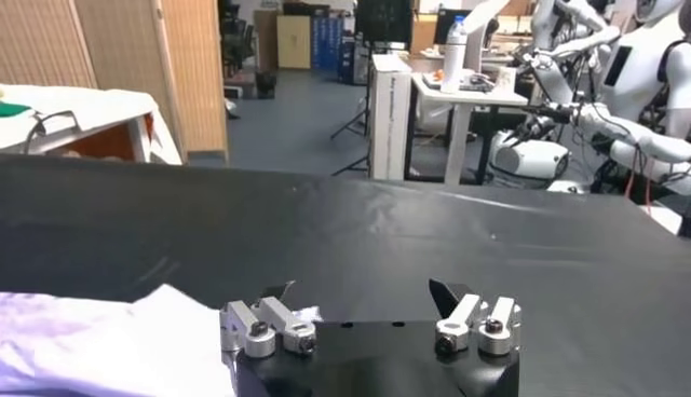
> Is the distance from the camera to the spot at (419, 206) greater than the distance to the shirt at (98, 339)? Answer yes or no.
yes
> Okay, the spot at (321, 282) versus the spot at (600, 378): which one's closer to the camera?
spot at (600, 378)
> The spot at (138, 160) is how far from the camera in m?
1.206
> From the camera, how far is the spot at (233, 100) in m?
4.678
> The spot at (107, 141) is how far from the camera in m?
1.219
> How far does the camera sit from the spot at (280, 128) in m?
3.585
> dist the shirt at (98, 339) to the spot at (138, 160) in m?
1.113
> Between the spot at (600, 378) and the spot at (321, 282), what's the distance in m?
0.242
